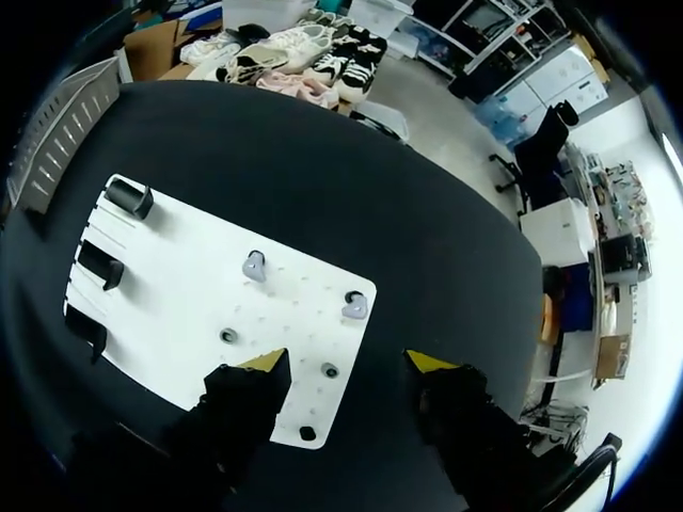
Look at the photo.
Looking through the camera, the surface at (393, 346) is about 0.194 m away.
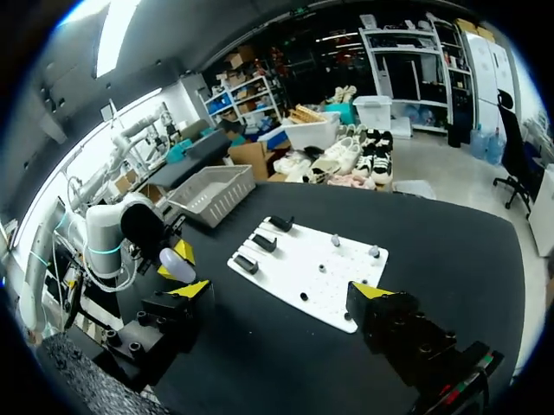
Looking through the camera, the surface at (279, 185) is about 0.585 m away.
